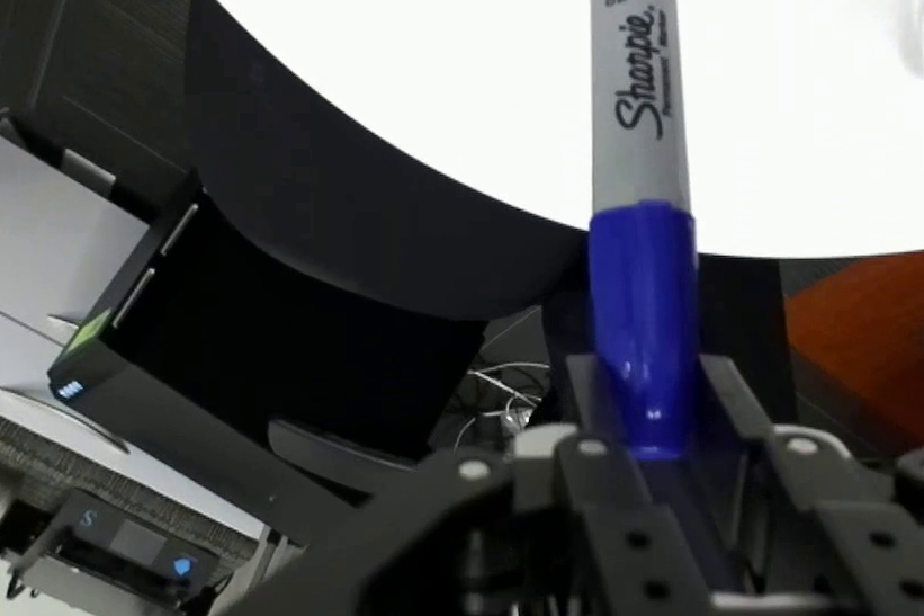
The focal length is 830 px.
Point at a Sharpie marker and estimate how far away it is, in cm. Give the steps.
Location: (642, 225)
Endpoints: (593, 187), (686, 185)
Size in pixels = √((686 - 593)² + (187 - 185)²) = 93 px
Actual size ≈ 2.0 cm
Depth = focal length × actual size / size in pixels = 830 × 2.0 / 93 = 17.8 cm
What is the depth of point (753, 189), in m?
0.418
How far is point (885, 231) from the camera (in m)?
0.420
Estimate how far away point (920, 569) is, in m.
0.092
